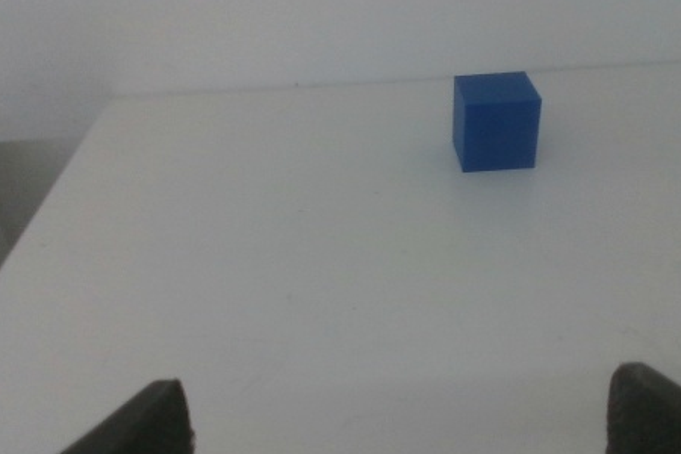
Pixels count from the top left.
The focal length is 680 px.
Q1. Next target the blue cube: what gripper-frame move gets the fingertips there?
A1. Right: 7.0 cm, up: 0.4 cm, forward: 34.7 cm.

